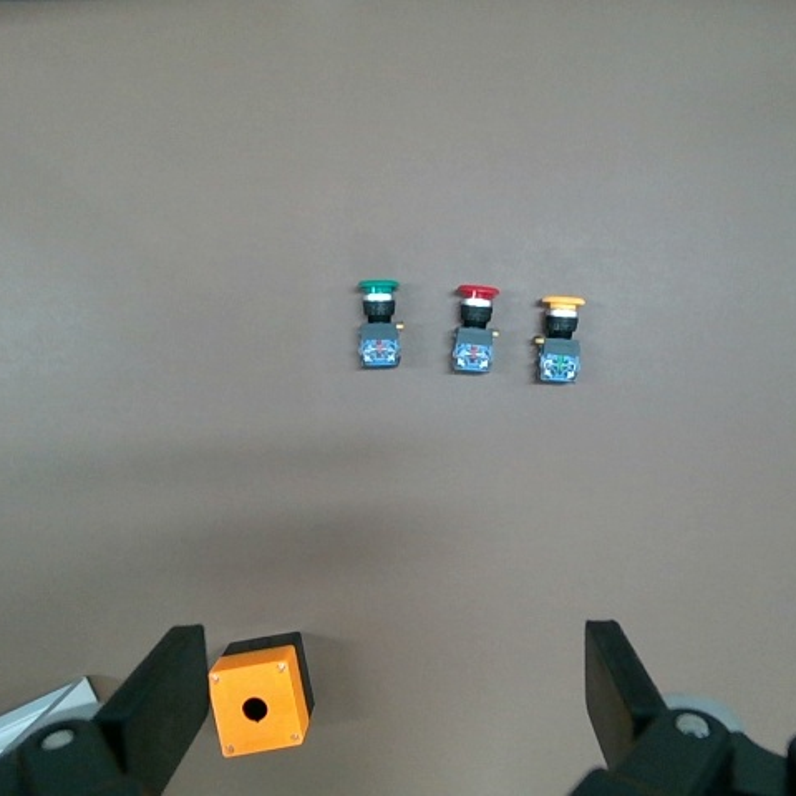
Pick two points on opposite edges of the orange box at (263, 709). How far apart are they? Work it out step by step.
Actual size ≈ 9.5 cm
Edges: (251, 641), (270, 749)
Apparent size = √((270 − 251)² + (749 − 641)²) = 110 px
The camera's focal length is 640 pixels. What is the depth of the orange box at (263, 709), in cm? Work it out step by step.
Depth = focal length × actual size / apparent size = 640 × 9.5 / 110 = 55.3 cm
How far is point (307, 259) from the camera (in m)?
0.594
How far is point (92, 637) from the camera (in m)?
0.612
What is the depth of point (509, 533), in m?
0.613
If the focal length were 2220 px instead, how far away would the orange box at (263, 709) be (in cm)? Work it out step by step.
Depth = focal length × actual size / apparent size = 2220 × 9.5 / 110 = 191.7 cm
